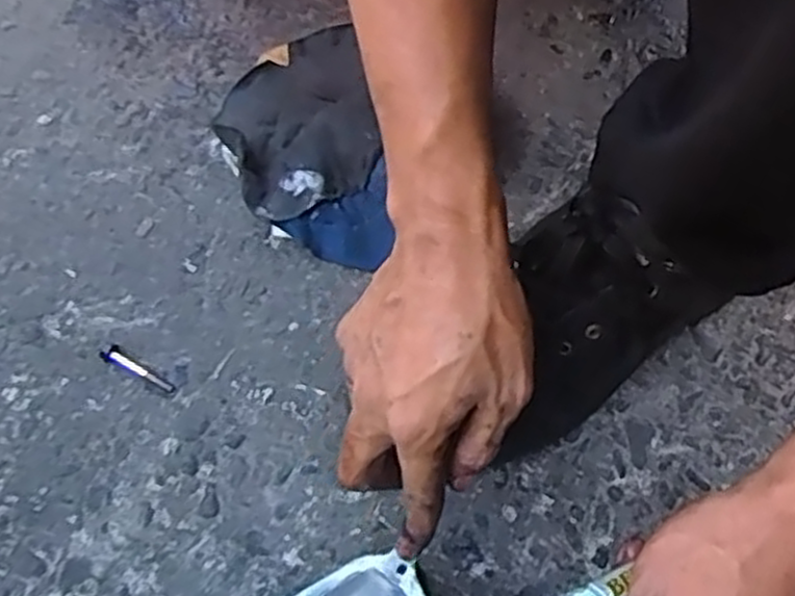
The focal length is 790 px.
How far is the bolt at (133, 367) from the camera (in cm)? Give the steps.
Opposite edges: (102, 350), (176, 390)
Actual size ≈ 5.2 cm
Size in pixels = sqrt((176 - 102)^2 + (390 - 350)^2) = 84 px
Distance from the camera = focal length * actual size / size in pixels = 790 * 5.2 / 84 = 48.9 cm
